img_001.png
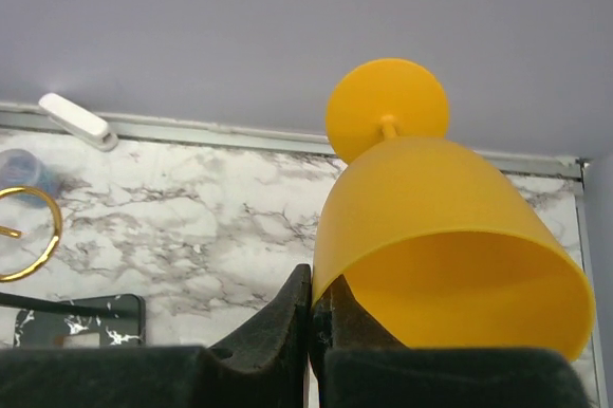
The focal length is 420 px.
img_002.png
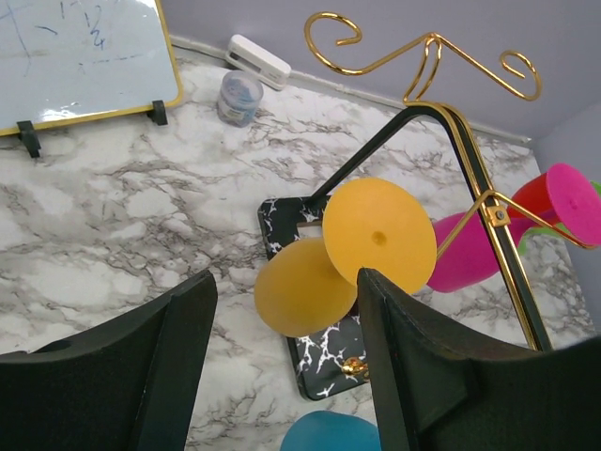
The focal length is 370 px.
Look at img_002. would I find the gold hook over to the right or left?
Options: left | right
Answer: right
